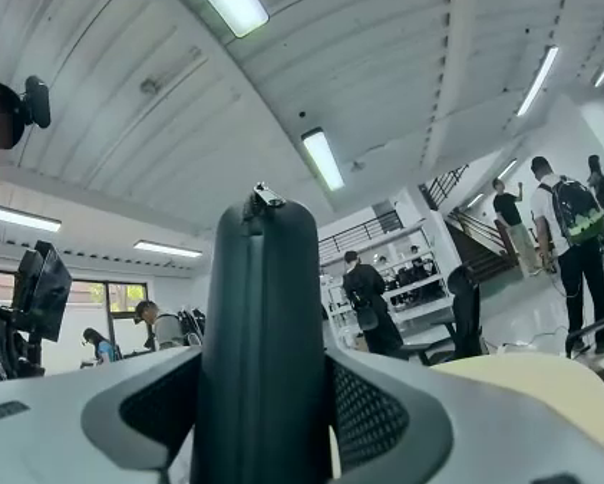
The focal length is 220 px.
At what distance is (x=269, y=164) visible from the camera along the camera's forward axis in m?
2.476

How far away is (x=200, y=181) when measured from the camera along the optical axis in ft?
7.522

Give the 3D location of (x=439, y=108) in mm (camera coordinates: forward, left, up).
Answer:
(2375, -1817, 1669)

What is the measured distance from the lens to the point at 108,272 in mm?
3111

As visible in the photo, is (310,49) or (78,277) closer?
(310,49)

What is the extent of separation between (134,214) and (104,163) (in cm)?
80.2

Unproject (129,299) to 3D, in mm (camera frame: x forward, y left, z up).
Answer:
(3513, 3489, -1212)

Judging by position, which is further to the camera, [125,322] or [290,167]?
[125,322]

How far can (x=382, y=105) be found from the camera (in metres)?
2.156

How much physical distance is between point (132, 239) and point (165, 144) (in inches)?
81.60

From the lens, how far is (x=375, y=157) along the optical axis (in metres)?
3.099

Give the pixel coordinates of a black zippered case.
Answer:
(258, 343)

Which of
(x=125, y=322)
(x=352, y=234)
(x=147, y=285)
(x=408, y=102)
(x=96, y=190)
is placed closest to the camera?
(x=96, y=190)

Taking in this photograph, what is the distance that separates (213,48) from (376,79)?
5.108ft

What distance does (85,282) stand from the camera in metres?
2.738

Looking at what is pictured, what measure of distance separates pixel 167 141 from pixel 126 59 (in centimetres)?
80.9

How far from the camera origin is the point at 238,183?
260.2 cm

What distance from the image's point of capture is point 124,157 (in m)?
1.517
